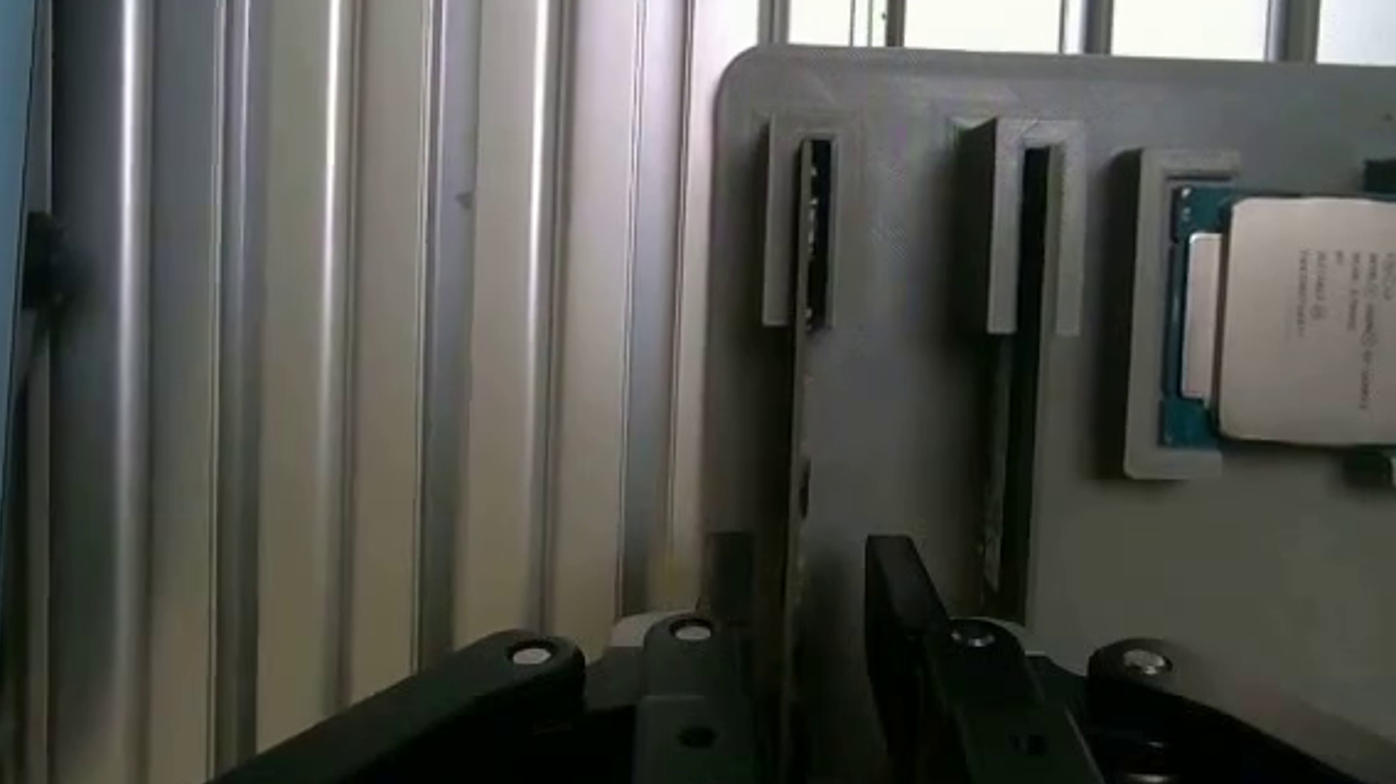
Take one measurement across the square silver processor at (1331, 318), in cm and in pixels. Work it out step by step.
Physical size ≈ 4.2 cm
Endpoints: (1323, 442), (1339, 200)
Apparent size = √((1339 − 1323)² + (442 − 200)²) = 243 px
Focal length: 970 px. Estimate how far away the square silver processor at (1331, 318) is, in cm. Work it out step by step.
Depth = focal length × physical size / apparent size = 970 × 4.2 / 243 = 16.8 cm
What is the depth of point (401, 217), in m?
0.19
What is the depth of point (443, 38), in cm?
18.8
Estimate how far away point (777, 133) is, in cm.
16.2
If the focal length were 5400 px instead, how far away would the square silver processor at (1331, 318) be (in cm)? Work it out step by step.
Depth = focal length × physical size / apparent size = 5400 × 4.2 / 243 = 93.3 cm
